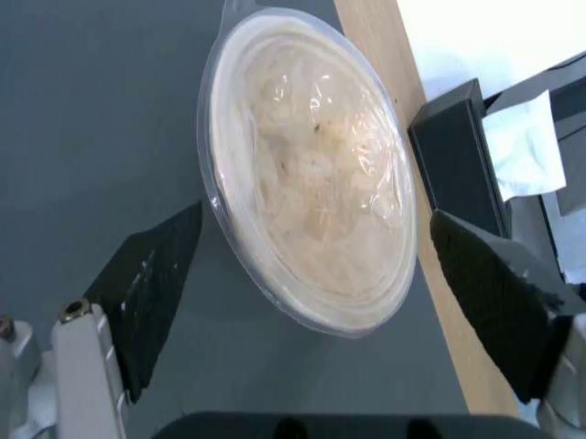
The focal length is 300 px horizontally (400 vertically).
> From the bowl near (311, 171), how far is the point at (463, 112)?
Around 32.2 cm.
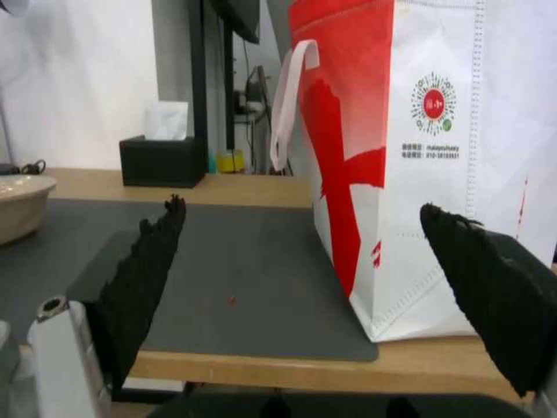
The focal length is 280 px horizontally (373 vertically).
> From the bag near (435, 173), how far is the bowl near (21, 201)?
Around 62.0 cm.
